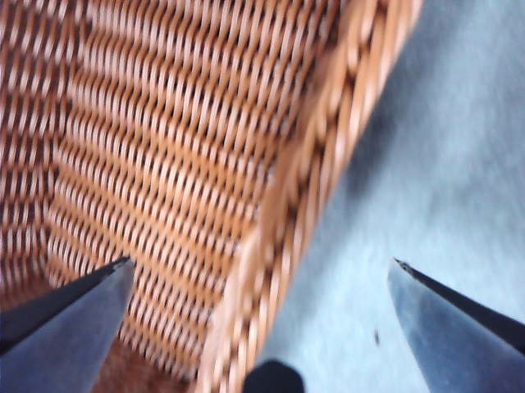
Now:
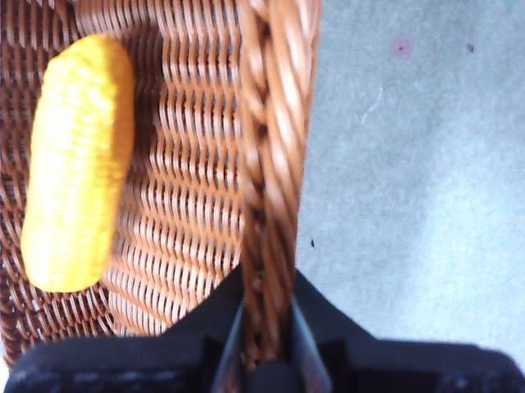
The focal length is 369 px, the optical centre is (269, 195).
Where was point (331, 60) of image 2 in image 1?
[459, 70]
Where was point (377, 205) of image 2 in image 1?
[493, 304]
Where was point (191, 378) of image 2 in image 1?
on the gripper
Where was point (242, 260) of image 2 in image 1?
moved
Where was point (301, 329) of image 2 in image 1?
on the gripper
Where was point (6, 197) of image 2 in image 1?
out of view
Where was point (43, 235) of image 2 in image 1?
out of view
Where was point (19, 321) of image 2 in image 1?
out of view
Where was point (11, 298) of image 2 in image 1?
out of view
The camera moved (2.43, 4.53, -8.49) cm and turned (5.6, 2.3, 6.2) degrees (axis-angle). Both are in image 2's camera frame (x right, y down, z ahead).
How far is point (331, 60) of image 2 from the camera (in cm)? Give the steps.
Match in image 1: (459, 70)
Lens distortion: small
With the camera's turn undone = (459, 70) rotated by (-5.6, -2.3, -6.2) degrees = (423, 93)
Shift in x = 423 - 331 = 92 px
Pixels from centre = 423 - 269 = 154 px
Depth = (focal length * move right - pixels from centre * move ahead) / shift = (369 * 2.43 - 154 * (-8.49)) / 92 = (896.67 - (-1307.46)) / 92 = 2204.13 / 92 = 24.0 cm
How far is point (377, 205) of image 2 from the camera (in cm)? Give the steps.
Match in image 1: (493, 304)
Lens distortion: small
With the camera's turn undone = (493, 304) rotated by (-5.6, -2.3, -6.2) degrees = (492, 317)
Shift in x = 492 - 377 = 115 px
Pixels from centre = 492 - 269 = 223 px
Depth = (focal length * move right - pixels from centre * move ahead) / shift = (369 * 2.43 - 223 * (-8.49)) / 115 = (896.67 - (-1893.27)) / 115 = 2789.94 / 115 = 24.3 cm
